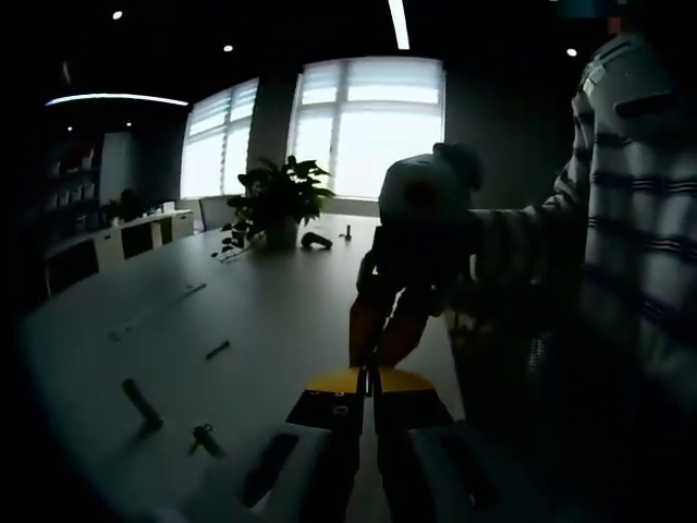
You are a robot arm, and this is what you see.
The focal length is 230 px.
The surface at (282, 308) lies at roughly 17 in from the camera.
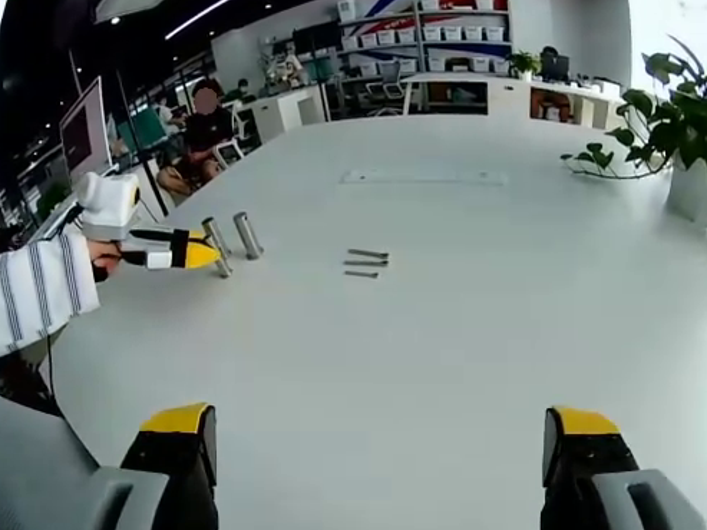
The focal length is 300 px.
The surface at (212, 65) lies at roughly 182 in from the camera.
